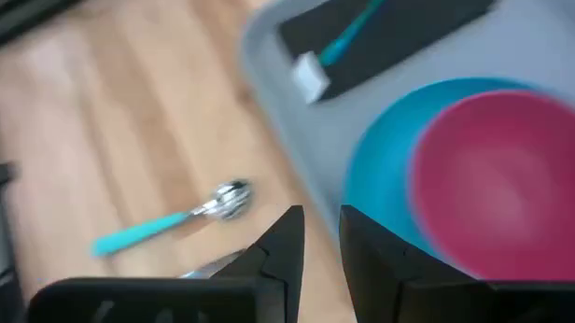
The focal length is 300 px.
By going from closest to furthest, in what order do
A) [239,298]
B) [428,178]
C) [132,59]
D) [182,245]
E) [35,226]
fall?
[239,298] → [428,178] → [182,245] → [35,226] → [132,59]

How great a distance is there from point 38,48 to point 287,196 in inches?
17.85

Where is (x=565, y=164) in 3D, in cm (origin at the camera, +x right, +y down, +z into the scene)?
(22.6, 0.3, 24.0)

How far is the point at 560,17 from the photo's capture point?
0.328m

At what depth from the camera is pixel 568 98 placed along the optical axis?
0.998 ft

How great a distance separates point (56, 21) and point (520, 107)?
0.619 meters

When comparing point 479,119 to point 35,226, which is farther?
point 35,226

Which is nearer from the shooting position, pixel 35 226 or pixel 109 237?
pixel 109 237

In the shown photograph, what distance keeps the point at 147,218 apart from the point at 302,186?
0.608 feet

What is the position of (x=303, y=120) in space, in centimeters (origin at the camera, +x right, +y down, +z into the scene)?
(1.9, -4.7, 34.9)

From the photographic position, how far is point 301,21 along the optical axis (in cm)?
37.6

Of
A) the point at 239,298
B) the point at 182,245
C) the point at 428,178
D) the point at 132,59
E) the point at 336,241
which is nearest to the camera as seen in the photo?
the point at 239,298

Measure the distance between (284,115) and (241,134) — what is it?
57mm

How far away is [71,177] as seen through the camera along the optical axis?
0.387 m

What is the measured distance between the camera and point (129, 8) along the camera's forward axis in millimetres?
454

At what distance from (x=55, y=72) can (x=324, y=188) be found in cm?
42.7

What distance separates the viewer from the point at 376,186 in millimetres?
304

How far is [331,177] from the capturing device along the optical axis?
32.4 cm

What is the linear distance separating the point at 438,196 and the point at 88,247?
0.382 m

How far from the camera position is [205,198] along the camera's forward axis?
0.347m

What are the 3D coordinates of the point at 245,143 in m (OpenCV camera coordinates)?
(-0.048, -0.021, 0.357)

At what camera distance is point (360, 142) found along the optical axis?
29.4 centimetres

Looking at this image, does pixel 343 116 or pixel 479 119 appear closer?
pixel 479 119
